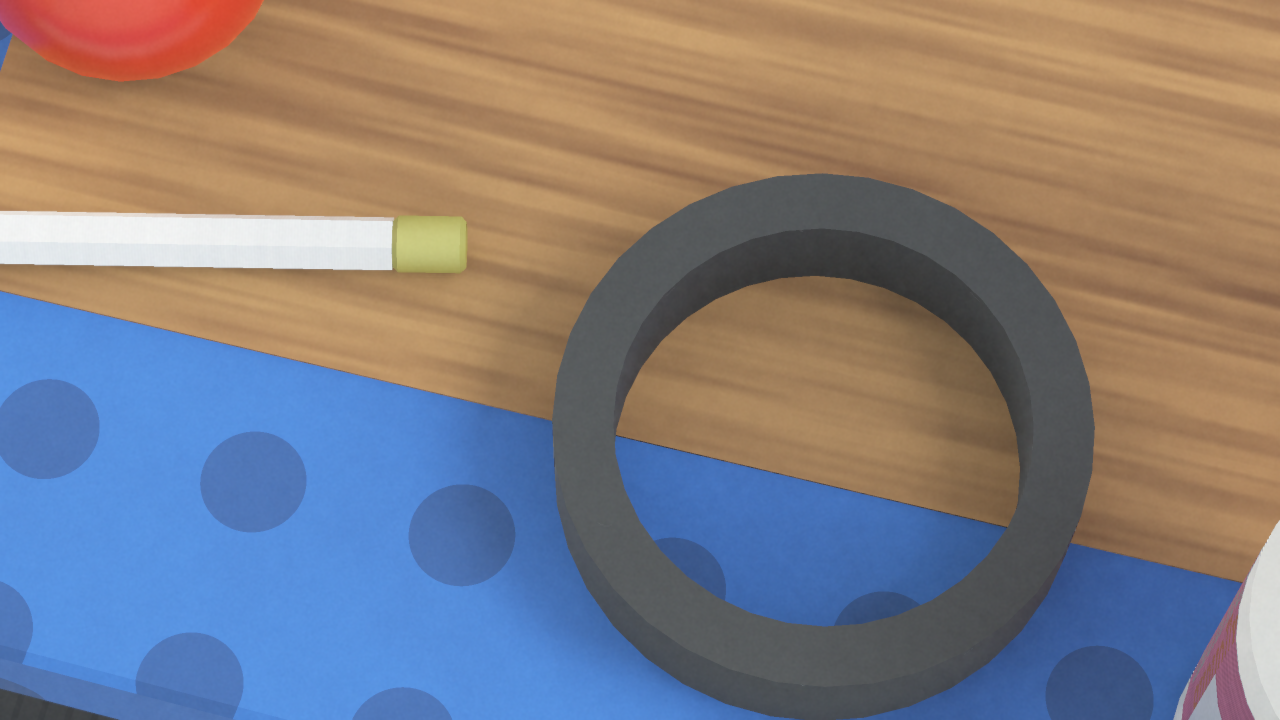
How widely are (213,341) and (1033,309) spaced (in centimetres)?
15.4

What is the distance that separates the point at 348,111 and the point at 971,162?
12.1cm

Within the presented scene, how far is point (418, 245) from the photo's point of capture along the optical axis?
0.69m

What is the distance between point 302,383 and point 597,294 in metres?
0.06

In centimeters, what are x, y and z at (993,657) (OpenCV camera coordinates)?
(6.5, 5.4, 67.8)

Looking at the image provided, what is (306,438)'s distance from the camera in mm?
694

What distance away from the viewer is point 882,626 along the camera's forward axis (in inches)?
25.84

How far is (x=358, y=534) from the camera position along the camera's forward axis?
2.254ft

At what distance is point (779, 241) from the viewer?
686 millimetres

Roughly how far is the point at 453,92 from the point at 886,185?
90mm

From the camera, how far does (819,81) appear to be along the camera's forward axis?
71.9cm

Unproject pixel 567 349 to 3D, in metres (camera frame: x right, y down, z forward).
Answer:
(-0.013, -0.002, 0.674)

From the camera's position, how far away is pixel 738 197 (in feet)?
2.25

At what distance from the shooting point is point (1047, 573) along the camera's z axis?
660 mm

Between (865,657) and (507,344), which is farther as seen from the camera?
(507,344)

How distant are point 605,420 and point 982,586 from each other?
74 millimetres

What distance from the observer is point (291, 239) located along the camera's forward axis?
696 millimetres

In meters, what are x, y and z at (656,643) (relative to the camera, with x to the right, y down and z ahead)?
(0.003, 0.051, 0.665)

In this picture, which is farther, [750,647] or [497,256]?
[497,256]

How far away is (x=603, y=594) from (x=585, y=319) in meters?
0.05
